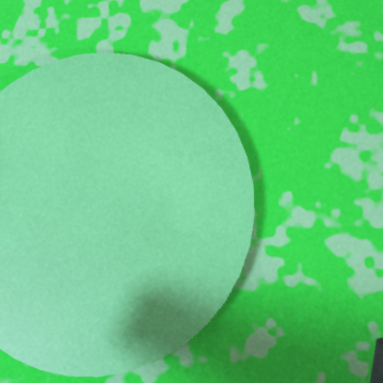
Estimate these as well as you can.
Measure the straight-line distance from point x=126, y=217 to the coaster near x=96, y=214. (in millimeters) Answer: About 10 mm
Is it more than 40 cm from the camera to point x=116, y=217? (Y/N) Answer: N
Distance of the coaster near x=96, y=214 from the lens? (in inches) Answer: About 6.3 in
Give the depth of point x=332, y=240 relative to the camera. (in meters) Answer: About 0.153 m
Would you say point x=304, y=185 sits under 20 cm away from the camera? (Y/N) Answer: Y
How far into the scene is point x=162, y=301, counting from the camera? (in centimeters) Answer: About 15.1 cm
